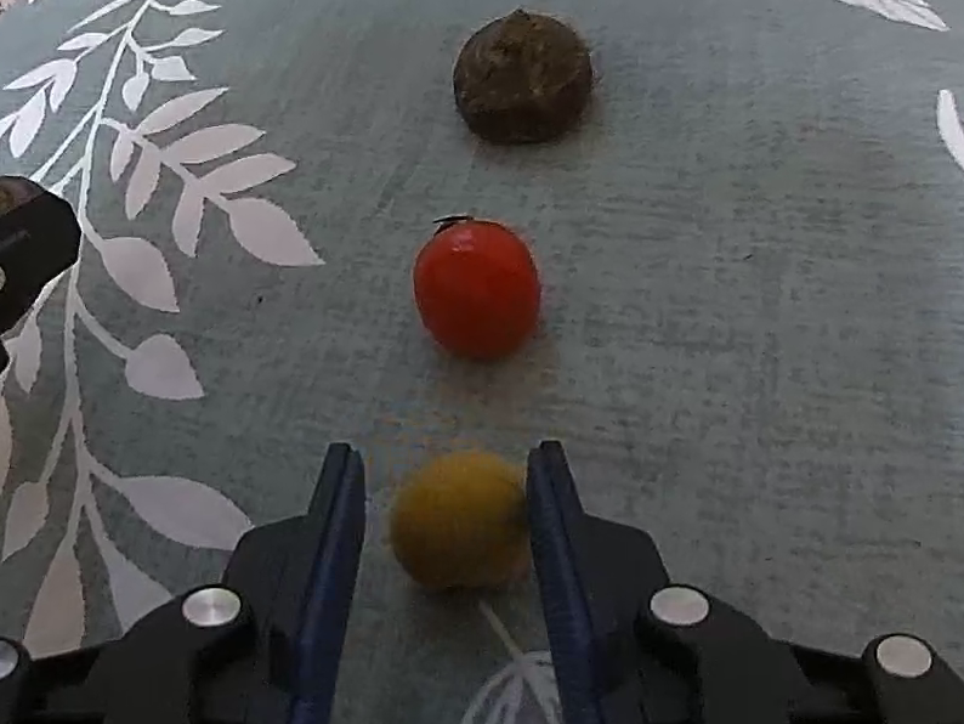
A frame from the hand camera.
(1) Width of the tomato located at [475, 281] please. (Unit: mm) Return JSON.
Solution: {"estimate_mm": 27}
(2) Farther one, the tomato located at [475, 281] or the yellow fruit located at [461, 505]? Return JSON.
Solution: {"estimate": "tomato"}
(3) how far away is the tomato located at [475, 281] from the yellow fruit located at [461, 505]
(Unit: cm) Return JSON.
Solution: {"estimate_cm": 5.3}
